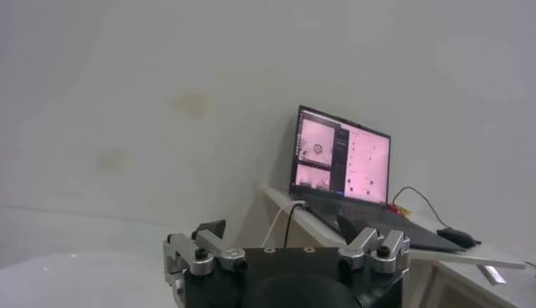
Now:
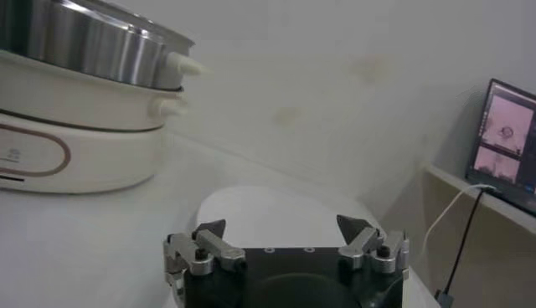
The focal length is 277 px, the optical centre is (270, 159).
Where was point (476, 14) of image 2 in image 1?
[277, 52]
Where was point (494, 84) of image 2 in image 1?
[302, 110]
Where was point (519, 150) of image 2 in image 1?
[328, 162]
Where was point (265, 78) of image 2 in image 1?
[77, 121]
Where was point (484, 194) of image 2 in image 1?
[295, 210]
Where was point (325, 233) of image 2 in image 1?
[137, 287]
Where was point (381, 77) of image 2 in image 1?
[205, 110]
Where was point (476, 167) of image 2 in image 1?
[297, 183]
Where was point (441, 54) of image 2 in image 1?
[256, 86]
